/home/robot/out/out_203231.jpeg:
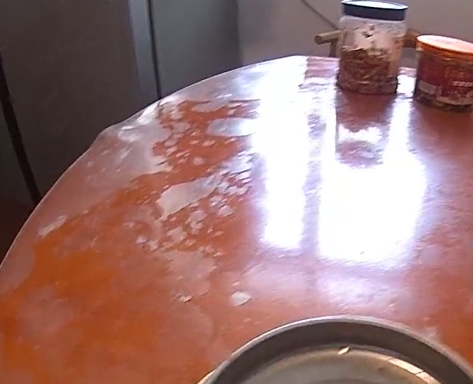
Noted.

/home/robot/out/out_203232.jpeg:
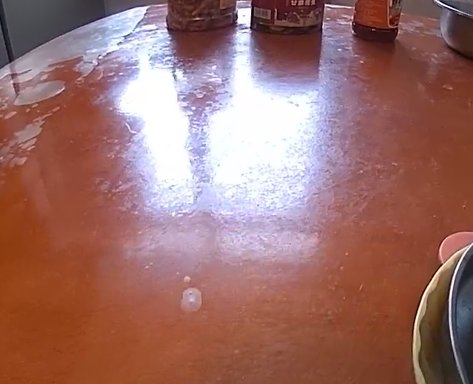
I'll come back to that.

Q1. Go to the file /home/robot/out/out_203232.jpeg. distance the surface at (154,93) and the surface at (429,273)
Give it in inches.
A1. Around 12 in.

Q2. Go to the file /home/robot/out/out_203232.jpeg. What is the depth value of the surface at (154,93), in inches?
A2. About 16 in from the camera.

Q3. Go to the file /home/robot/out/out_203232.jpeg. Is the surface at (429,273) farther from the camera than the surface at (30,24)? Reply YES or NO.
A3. NO.

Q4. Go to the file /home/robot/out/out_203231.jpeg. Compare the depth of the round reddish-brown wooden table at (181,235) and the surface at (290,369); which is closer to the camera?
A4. The surface at (290,369).

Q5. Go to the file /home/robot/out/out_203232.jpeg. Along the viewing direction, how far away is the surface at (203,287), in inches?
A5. 8 in.

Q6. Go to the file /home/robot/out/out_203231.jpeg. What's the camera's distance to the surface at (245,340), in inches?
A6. I'd estimate 10 in.

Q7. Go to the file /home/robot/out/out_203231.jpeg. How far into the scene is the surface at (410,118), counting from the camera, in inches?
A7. Looks like 21 in.

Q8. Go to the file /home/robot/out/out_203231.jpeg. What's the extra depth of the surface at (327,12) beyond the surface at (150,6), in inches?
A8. Around 17 in, I think.

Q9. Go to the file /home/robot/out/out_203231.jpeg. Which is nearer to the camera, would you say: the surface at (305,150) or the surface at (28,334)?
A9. That would be the surface at (28,334).

